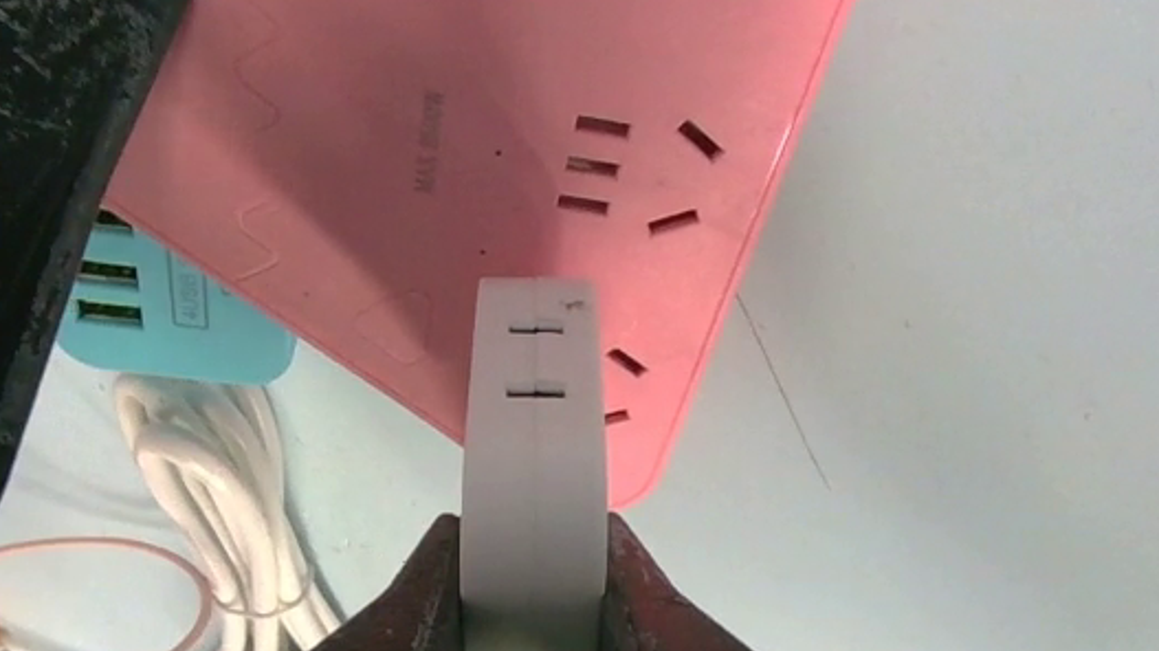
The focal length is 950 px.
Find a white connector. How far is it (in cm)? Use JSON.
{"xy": [533, 522], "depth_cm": 11.1}
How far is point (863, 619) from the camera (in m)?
0.221
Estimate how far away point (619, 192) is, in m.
0.134
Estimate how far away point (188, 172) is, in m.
0.138
